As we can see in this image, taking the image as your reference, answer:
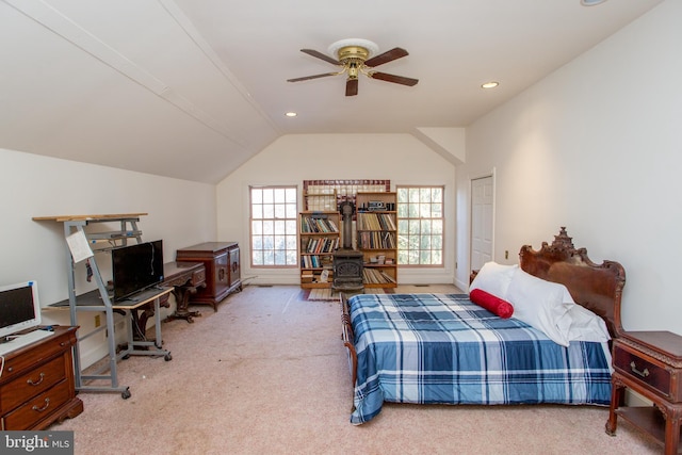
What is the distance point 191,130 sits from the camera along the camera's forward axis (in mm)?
3871

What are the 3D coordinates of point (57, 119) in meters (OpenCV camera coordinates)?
(-2.06, -0.78, 2.48)

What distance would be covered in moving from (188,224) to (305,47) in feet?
11.6

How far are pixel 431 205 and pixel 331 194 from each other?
1.88 metres

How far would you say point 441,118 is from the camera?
5180mm

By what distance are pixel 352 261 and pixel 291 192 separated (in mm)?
1866

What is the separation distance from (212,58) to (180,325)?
10.3 feet

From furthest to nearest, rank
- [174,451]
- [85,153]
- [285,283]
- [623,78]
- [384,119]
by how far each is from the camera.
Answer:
[285,283] > [384,119] > [85,153] > [623,78] > [174,451]

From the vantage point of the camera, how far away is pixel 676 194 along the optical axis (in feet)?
7.16

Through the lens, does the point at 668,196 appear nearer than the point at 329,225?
Yes

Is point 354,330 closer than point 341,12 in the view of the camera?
No

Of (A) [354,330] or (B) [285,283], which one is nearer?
(A) [354,330]

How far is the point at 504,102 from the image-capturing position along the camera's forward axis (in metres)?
4.34

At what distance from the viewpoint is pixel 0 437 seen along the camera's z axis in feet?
6.32

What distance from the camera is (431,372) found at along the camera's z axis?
2.40m

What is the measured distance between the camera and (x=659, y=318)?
2.31 m

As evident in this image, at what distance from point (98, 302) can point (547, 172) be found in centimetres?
433

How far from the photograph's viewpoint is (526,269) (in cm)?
357

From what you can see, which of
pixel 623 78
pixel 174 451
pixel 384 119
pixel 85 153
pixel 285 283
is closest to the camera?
pixel 174 451

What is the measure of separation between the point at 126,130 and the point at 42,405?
7.29 feet

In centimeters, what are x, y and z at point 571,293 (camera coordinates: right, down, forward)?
(195, 56, 290)

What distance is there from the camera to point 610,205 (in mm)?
2699

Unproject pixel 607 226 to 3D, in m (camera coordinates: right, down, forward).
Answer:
(2.12, -0.01, 2.72)
